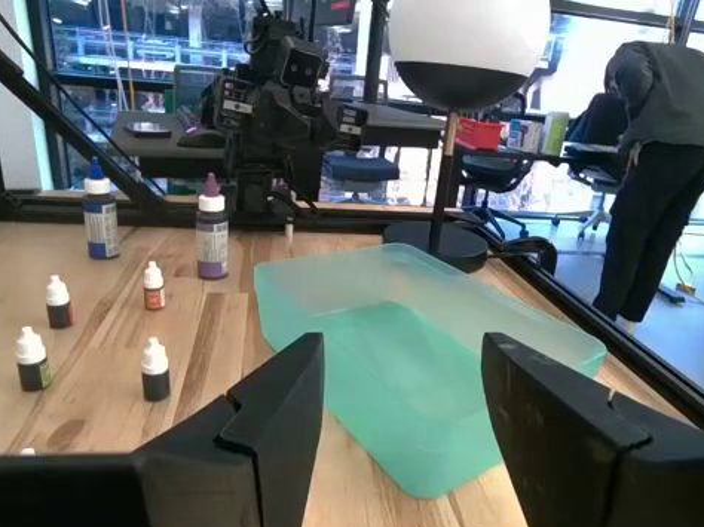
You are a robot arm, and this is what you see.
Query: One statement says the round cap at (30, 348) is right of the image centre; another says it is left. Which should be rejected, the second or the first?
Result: the first
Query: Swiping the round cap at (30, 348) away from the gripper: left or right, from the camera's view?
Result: left
